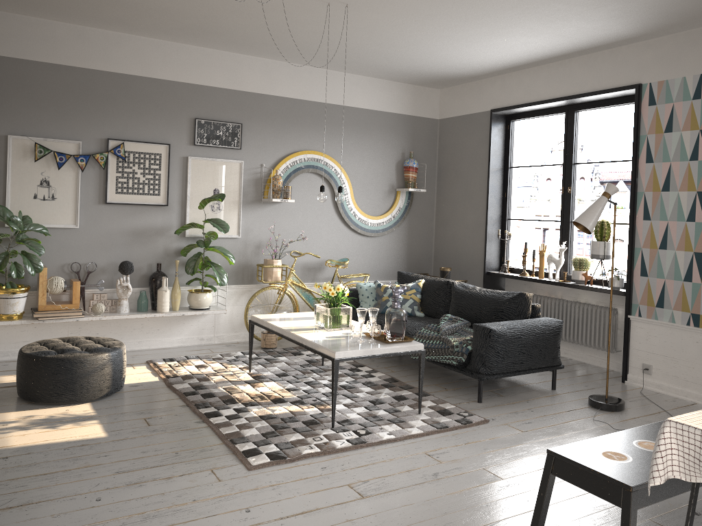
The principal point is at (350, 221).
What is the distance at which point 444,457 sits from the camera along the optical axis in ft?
11.6

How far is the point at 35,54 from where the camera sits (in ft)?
17.4

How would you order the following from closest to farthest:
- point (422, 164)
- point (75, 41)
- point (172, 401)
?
1. point (172, 401)
2. point (75, 41)
3. point (422, 164)

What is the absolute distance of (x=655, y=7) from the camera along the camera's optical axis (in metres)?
4.47

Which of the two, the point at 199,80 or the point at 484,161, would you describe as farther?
the point at 484,161

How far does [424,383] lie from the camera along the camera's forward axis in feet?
16.6

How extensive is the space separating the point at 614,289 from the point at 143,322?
441cm

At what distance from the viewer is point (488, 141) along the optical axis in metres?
6.90

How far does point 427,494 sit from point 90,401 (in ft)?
8.32

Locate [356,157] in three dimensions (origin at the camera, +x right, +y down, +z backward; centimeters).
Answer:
(7, -74, -706)

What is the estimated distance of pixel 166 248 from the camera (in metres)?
5.96

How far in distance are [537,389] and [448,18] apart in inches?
123

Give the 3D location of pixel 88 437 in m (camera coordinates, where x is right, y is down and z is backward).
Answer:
(-1.56, 1.29, -3.60)

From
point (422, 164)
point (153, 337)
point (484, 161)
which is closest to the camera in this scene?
point (153, 337)

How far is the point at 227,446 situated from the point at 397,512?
3.81ft

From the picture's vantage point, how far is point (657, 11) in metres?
4.55

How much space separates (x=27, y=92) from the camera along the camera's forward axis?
17.4 ft

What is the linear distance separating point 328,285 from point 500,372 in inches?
58.0

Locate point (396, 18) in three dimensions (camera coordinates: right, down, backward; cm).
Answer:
(37, -166, -495)

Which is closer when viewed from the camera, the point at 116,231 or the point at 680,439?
the point at 680,439

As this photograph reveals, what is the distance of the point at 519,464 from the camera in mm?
3470

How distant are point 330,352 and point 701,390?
3.07 metres

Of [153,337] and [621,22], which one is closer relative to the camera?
[621,22]
